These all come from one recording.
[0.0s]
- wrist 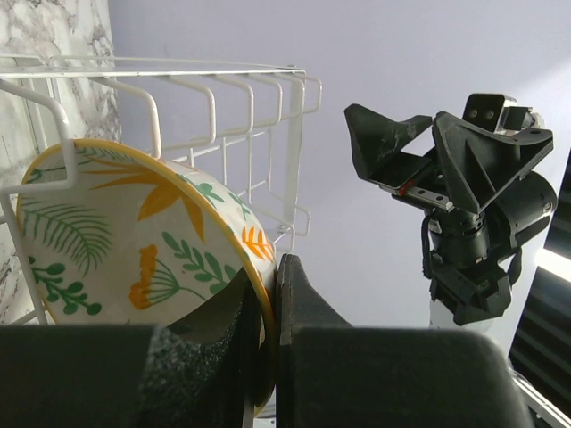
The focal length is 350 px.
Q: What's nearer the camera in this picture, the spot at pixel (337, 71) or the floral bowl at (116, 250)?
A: the floral bowl at (116, 250)
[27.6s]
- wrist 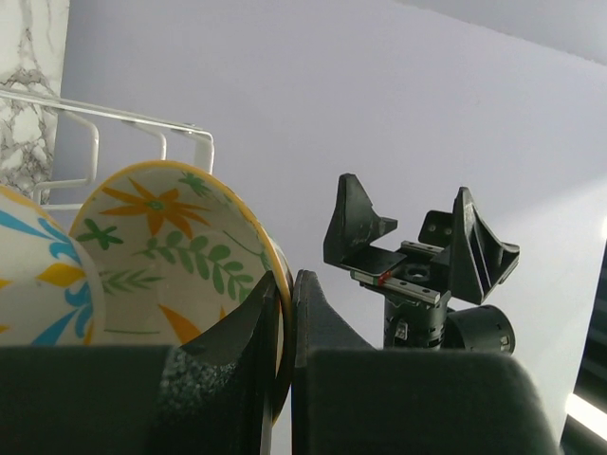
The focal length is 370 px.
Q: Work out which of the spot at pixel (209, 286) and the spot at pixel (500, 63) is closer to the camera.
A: the spot at pixel (209, 286)
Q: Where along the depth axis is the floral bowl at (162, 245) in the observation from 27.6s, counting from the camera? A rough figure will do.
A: 18 centimeters
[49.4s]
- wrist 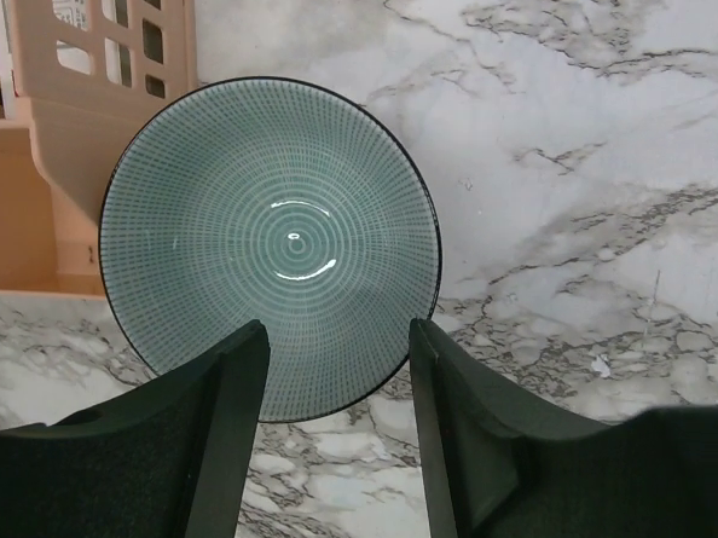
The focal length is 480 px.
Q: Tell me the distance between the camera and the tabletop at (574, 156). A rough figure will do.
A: 18 centimeters
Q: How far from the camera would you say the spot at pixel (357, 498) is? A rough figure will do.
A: 23 centimeters
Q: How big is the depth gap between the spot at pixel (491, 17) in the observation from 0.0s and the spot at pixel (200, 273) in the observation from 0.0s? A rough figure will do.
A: 50 centimeters
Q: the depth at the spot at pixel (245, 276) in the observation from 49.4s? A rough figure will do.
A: 19 centimeters
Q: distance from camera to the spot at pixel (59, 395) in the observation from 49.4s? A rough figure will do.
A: 25 centimeters
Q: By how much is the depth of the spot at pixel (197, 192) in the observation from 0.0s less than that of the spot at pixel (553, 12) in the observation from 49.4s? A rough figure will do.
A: 7 centimeters
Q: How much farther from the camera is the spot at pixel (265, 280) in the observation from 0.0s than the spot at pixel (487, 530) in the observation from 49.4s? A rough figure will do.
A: 4 centimeters
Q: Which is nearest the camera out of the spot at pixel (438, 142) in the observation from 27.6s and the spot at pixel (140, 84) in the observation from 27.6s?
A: the spot at pixel (140, 84) in the observation from 27.6s
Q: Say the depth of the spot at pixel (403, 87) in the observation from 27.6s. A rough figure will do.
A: 61 centimeters
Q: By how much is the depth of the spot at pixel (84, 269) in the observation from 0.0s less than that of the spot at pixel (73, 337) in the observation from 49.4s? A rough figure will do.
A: 8 centimeters
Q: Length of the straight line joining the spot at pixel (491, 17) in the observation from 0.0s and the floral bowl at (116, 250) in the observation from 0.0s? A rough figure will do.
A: 79 centimeters
